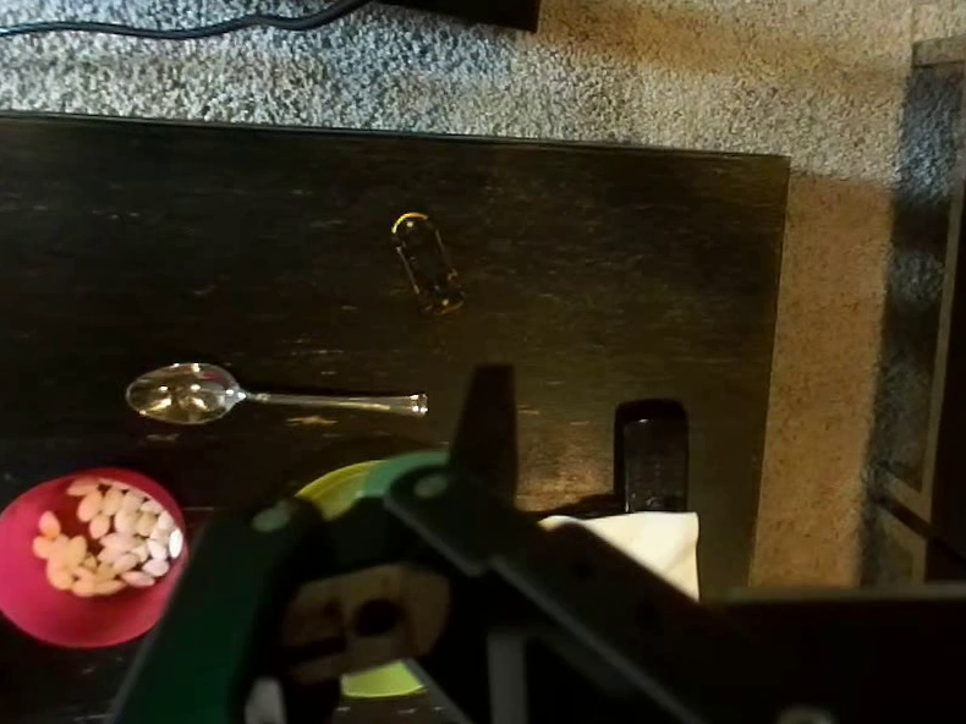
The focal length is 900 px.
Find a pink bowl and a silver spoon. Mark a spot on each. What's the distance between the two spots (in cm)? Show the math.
Pink bowl: pixel (66, 620), depth ≈ 61.1 cm
Silver spoon: pixel (329, 401), depth ≈ 64.0 cm
Gap in the image plane ≈ 22.4 cm
Depth gap = 64.0 - 61.1 = 2.9 cm
Total distance = sqrt(gap in the image plane^2 + depth gap^2) = sqrt(22.4^2 + 2.9^2) = 22.6 cm
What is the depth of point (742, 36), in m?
1.08
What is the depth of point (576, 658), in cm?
8.5
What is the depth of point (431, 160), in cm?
62.5
